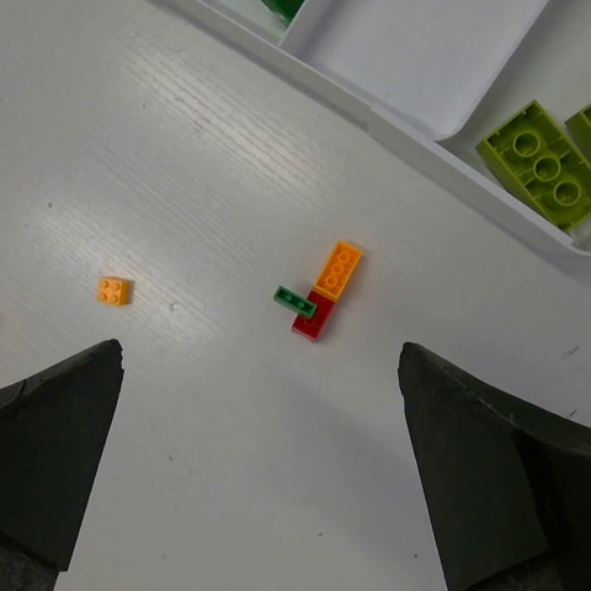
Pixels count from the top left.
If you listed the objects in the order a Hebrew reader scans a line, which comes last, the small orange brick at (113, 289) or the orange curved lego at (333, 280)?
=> The small orange brick.
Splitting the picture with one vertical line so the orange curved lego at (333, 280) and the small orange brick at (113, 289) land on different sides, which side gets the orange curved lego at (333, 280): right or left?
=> Right.
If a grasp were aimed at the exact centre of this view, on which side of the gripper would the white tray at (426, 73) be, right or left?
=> Right.
